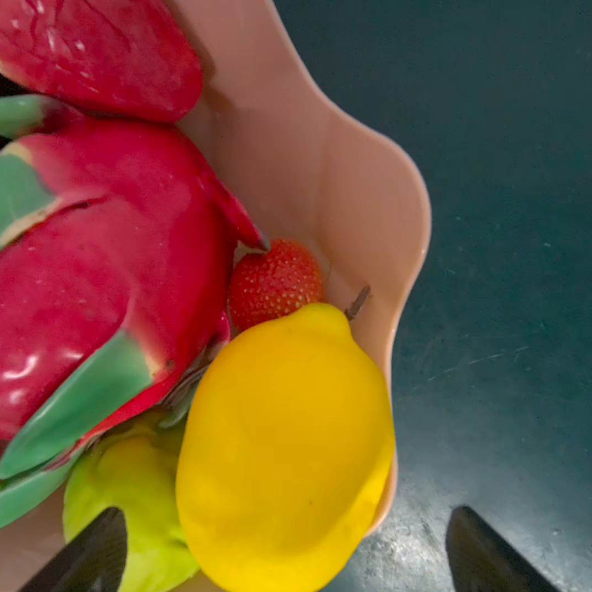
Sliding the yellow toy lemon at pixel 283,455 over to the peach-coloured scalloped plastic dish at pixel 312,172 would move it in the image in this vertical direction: up.
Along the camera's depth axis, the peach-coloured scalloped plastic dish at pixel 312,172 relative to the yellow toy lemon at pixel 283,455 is farther.
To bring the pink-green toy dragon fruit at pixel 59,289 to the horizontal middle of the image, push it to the right.
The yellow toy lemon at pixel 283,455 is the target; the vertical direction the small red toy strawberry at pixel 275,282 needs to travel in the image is down.
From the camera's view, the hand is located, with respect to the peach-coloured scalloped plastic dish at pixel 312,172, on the left.
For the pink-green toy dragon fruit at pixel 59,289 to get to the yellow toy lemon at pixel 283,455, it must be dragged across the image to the right.
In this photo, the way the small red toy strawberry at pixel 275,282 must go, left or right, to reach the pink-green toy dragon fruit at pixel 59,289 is left.
